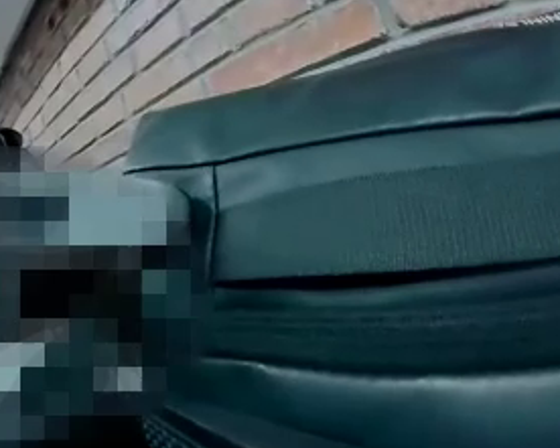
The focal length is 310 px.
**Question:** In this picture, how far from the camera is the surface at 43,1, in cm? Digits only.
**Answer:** 48.4

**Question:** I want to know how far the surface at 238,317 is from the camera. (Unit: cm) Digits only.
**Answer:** 12.3

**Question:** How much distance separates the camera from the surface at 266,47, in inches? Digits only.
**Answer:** 14.3

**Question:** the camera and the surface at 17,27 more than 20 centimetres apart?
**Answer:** Yes.

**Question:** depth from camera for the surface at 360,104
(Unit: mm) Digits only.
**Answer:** 135

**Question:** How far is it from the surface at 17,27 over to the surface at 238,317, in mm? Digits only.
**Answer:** 884

